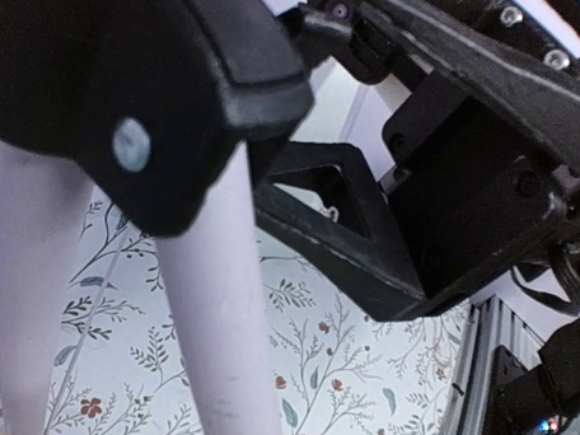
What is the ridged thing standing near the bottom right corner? It looks like a grooved silver metal rail.
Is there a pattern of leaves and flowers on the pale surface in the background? Yes, there is.
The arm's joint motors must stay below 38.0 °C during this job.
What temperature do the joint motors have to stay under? 38.0 °C
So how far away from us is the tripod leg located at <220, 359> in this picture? 0.054m
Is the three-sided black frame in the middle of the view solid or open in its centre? It is open in its centre, so you can see through it.
